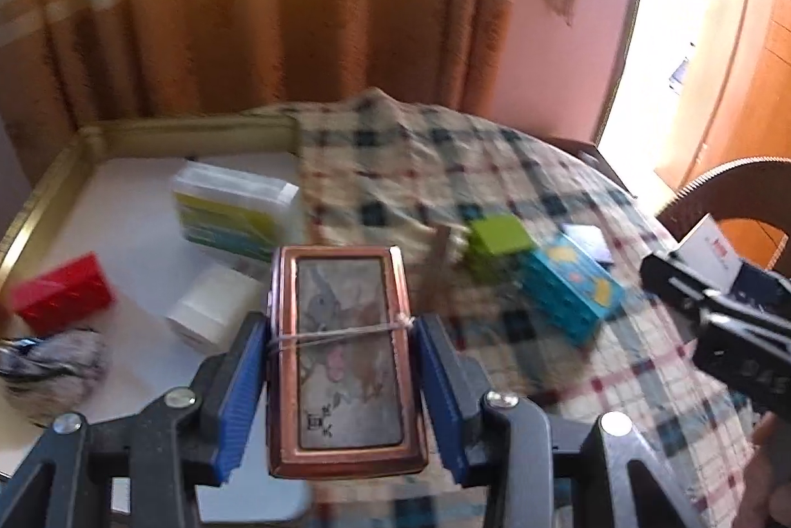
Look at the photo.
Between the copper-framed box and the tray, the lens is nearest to the copper-framed box.
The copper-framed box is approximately 4.0 cm in width.
